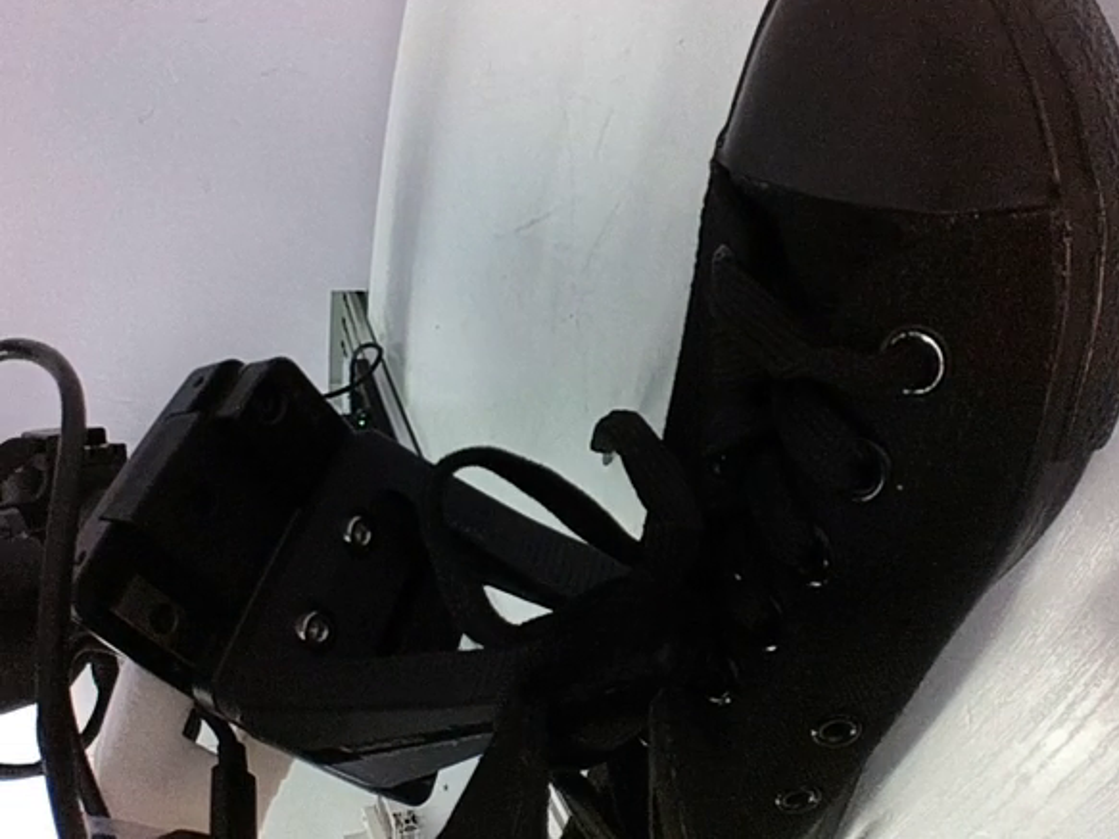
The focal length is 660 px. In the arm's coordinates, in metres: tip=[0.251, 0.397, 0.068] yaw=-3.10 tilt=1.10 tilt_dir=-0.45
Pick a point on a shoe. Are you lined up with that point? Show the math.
Shoe: at (910, 340)
Where the gripper would land if it went straight down: (614, 710)
Gap right in the image ≈ 0.031 m
Gap up in the image ≈ 0.056 m
Image right, in the arm's axes = (cos(yaw), sin(yaw)) = (cos(-3.10), sin(-3.10)) = (-0.999, -0.042)
Image up, in the arm's axes = (-sin(yaw), cos(yaw)) = (0.042, -0.999)
Move = gap right × image right + gap up × image up = 0.031 × (-0.999, -0.042) + 0.056 × (0.042, -0.999) = (-0.029, -0.057) m
Target = tip + move = (0.251, 0.397) + (-0.029, -0.057) = (0.222, 0.340) m
Distance to move = √((-0.029)² + (-0.057)²) = 0.064 m
Lined up (within 0.02 m)? 0.064 ≥ 0.02, so no
